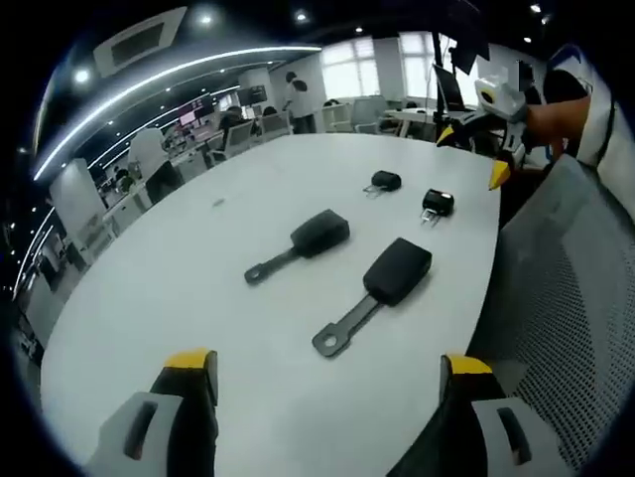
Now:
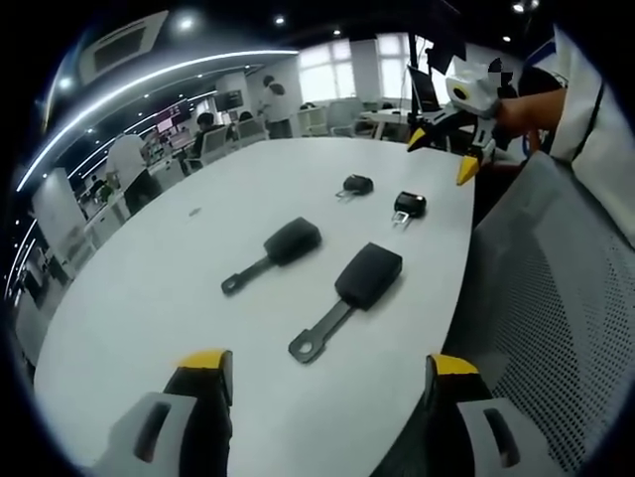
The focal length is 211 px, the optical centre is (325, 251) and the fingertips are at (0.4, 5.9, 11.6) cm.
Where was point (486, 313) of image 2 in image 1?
[511, 315]
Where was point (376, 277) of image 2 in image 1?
[405, 273]
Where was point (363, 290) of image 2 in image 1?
[392, 286]
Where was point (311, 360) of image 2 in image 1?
[335, 354]
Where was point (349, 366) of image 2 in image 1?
[374, 362]
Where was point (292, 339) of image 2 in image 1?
[316, 332]
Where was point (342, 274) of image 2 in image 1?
[371, 269]
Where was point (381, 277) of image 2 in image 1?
[410, 273]
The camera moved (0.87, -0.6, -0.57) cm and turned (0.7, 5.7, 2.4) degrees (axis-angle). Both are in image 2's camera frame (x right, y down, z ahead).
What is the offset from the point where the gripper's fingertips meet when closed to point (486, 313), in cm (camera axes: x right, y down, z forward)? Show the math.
Match in image 1: (511, 315)
Lens distortion: too large to triangulate
Estimated depth: about 19.1 cm
Right of the camera: about 19.3 cm
Down from the camera: about 7.4 cm
Offset = (right, down, depth) - fingertips = (19.3, 7.4, 19.1) - (0.4, 5.9, 11.6) = (18.9, 1.5, 7.5) cm
If I closed now, would that point be between the fingertips? no
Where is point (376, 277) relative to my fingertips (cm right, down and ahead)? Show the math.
Match in image 1: (405, 273)
Lens distortion: small
Corrected for the turn = (405, 273) rotated by (-0.7, -5.7, -2.4) degrees = (383, 272)
Parallax in x = 383 - 376 = 7 px, too small to triangulate
Estimated depth: about 22.4 cm
Right of the camera = (x - centre x) * depth / focal length = (376 - 325) * 22.4 / 211 = 5.4 cm
Down from the camera = (y - centre y) * depth / focal length = (277 - 251) * 22.4 / 211 = 2.8 cm
Offset = (right, down, depth) - fingertips = (5.4, 2.8, 22.4) - (0.4, 5.9, 11.6) = (5.0, -3.1, 10.8) cm
If I closed now, would that point be between the fingertips? no
